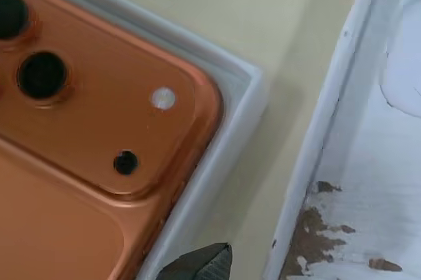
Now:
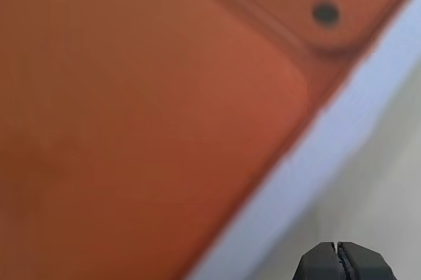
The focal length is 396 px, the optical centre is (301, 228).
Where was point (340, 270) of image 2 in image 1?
on the gripper
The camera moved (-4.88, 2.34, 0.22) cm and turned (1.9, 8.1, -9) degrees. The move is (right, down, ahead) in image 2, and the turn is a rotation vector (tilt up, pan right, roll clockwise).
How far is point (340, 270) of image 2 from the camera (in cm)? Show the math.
In image 1: it moves with the camera, so can't triangulate
Depth ~ 7.8 cm
